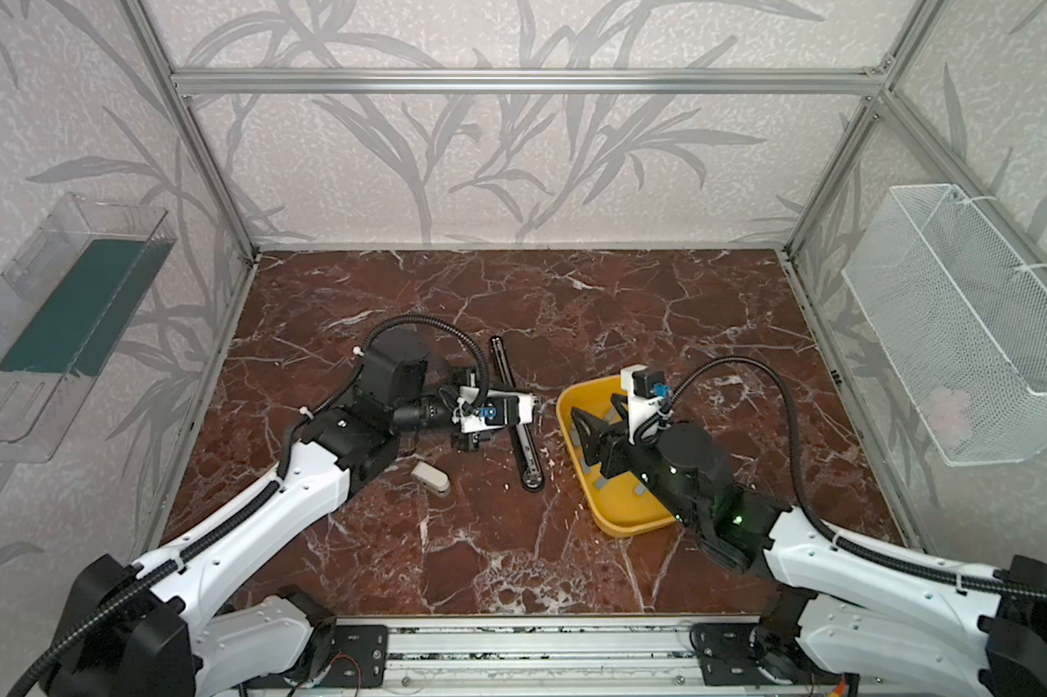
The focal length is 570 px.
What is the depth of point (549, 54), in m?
0.955
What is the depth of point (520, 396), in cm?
62.2
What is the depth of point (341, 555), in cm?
83.9
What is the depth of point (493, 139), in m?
1.082
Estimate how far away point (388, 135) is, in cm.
106.6
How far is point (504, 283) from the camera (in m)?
1.183
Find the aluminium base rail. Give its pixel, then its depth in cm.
(341, 654), 74.7 cm
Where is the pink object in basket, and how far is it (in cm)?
(947, 406), 75.0 cm
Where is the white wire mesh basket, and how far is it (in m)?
(972, 371), 0.799 m
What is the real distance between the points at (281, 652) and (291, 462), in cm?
23.6
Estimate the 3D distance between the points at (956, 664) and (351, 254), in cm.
111.6
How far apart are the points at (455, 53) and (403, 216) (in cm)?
38.1
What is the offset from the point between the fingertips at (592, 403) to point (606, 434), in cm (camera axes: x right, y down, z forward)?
0.2, 2.2, -9.0
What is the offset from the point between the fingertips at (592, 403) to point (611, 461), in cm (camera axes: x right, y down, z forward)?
0.7, 5.4, -9.5
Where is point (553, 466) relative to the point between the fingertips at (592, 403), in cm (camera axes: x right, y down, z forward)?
-4.4, 12.3, 11.9
